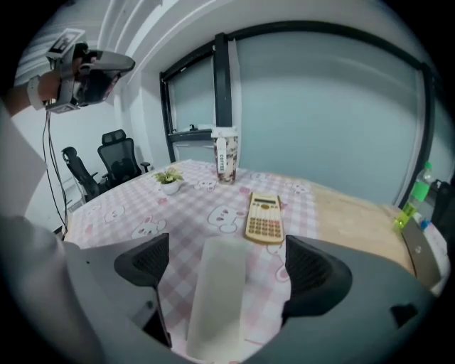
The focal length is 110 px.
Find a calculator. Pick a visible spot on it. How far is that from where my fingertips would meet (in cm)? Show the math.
Where the fingertips would meet: at (219, 233), depth: about 10.7 cm
Calculator: at (264, 217), depth: about 21.3 cm
Ahead = object depth - fingertip depth = 21.3 - 10.7 = 10.6 cm
Right of the fingertips: about 8.7 cm
Down from the fingertips: about 2.1 cm
Distance = sqrt(ahead^2 + right^2 + down^2) = sqrt(10.6^2 + 8.7^2 + 2.1^2) = 13.9 cm
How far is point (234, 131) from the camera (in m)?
0.299
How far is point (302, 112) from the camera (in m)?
0.547
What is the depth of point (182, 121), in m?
1.146
